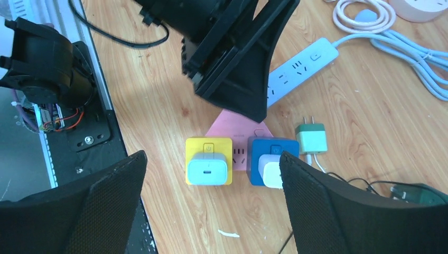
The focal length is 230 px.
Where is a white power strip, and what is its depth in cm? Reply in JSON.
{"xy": [304, 65], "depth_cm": 38.0}
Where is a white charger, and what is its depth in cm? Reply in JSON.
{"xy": [269, 160], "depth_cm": 25.1}
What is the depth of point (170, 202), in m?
0.363
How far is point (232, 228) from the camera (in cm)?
35.3
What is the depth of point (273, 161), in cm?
24.6
